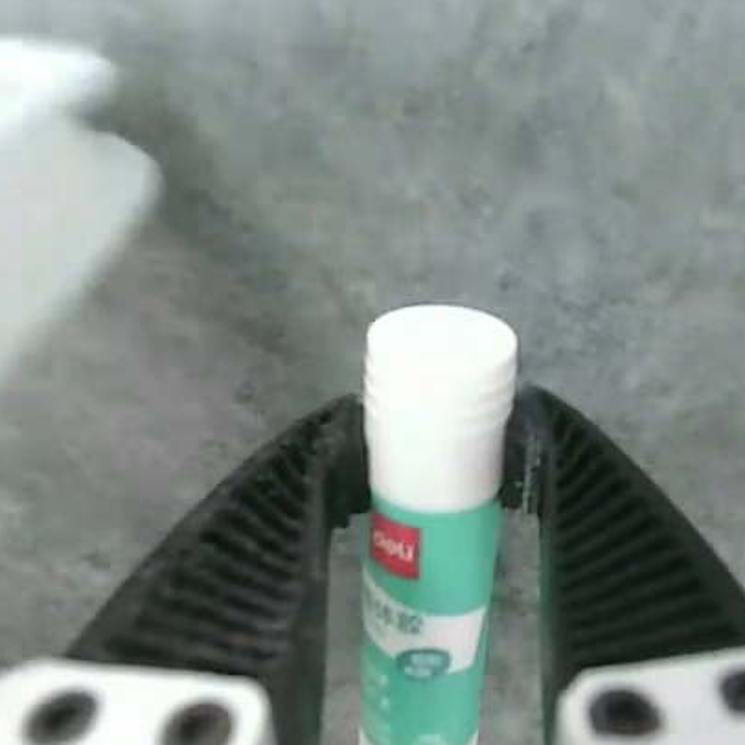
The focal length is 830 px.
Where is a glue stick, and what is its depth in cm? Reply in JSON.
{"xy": [438, 363], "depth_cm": 11.5}
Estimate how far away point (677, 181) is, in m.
0.124
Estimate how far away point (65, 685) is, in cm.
7.5
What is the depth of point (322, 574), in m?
0.097
